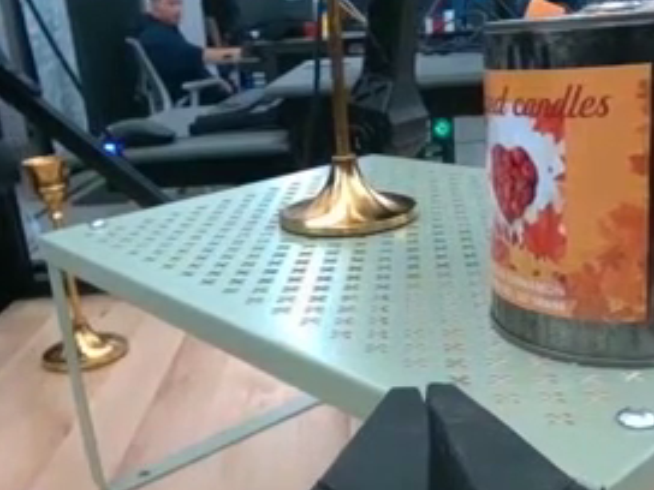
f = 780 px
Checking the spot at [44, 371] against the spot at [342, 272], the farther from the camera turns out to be the spot at [44, 371].
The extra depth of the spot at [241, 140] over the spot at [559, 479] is 44.5 inches.
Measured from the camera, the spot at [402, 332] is 9.4 inches away.
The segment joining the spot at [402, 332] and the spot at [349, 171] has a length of 5.8 inches.
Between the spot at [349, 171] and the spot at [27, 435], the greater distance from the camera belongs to the spot at [27, 435].
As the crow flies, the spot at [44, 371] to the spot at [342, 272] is 15.5 inches.
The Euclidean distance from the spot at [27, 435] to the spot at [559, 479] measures 19.5 inches.
